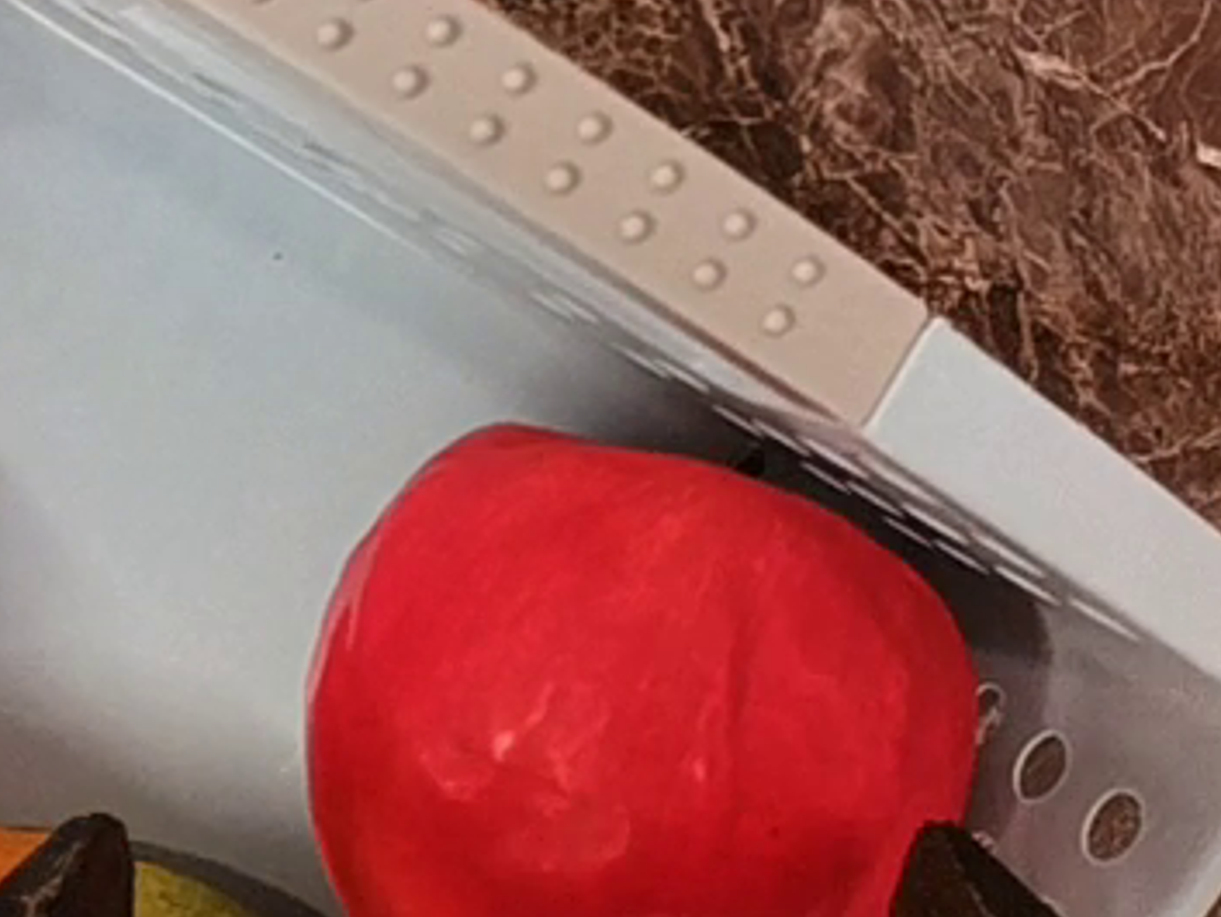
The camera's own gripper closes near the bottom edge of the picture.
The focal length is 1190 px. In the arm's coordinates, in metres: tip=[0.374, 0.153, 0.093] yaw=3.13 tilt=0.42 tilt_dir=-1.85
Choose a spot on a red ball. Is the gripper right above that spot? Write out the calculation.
Red ball: at (648, 711)
Where the gripper would land: (508, 863)
Offset right in the picture ≈ 0.012 m
Offset up in the picture ≈ 0.015 m
Picture right, in the arm's axes = (cos(yaw), sin(yaw)) = (cos(3.13), sin(3.13)) = (-1.000, 0.012)
Picture up, in the arm's axes = (-sin(yaw), cos(yaw)) = (-0.012, -1.000)
Move = offset right × picture right + offset up × picture up = 0.012 × (-1.000, 0.012) + 0.015 × (-0.012, -1.000) = (-0.012, -0.015) m
Target = tip + move = (0.374, 0.153) + (-0.012, -0.015) = (0.362, 0.138) m
Distance to move = √((-0.012)² + (-0.015)²) = 0.019 m
Lined up (within 0.02 m)? 0.019 < 0.02, so yes
